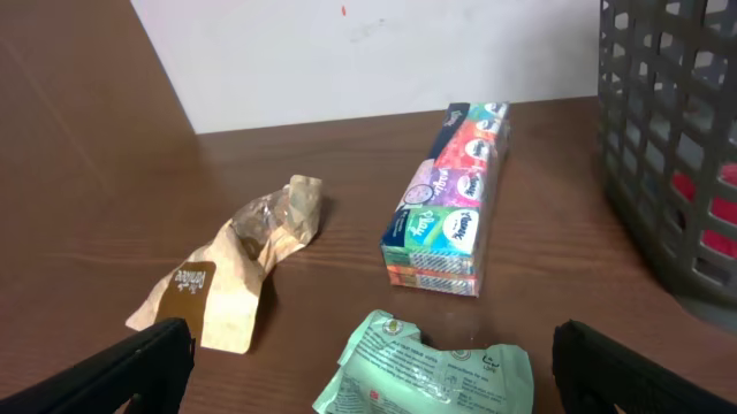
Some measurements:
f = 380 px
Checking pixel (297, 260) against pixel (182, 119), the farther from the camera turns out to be pixel (182, 119).
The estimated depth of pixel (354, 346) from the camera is 230 mm.
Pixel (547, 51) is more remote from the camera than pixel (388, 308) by 226 mm.
